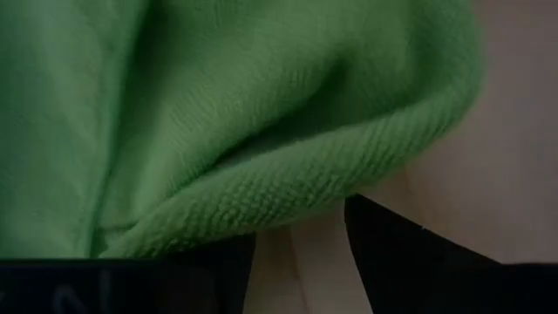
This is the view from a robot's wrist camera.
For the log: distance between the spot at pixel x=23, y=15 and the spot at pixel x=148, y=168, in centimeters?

The distance is about 9.4cm.

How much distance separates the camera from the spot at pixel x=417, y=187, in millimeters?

Roughly 115mm.

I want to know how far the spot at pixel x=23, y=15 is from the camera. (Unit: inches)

Maybe 4.9in.

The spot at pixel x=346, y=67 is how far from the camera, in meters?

That's 0.095m.

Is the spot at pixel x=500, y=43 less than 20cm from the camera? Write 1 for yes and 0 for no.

1

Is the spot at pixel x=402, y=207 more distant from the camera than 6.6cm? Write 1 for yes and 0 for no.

1

